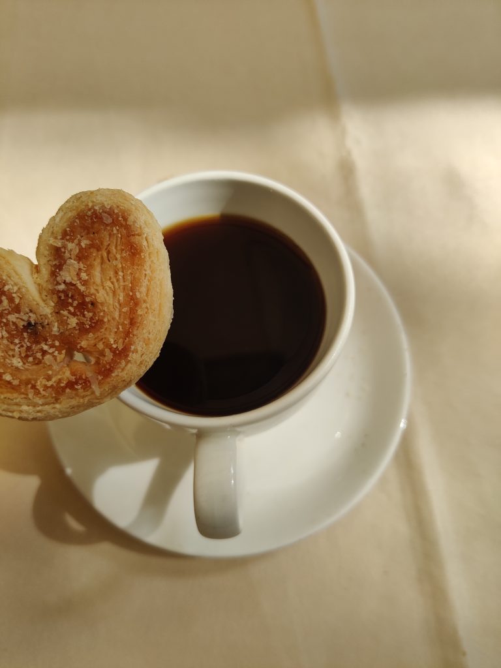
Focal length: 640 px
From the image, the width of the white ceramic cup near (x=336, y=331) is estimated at 7.7 cm.
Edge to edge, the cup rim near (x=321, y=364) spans 7.9 cm.
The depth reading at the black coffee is 24.6 cm.
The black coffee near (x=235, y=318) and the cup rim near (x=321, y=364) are 5.5 cm apart.
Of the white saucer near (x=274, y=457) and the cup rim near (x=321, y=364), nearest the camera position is the cup rim.
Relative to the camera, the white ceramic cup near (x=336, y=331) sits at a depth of 20.8 cm.
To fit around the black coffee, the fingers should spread 7.5 cm.
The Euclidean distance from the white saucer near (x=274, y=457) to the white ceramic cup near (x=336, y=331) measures 5.7 cm.
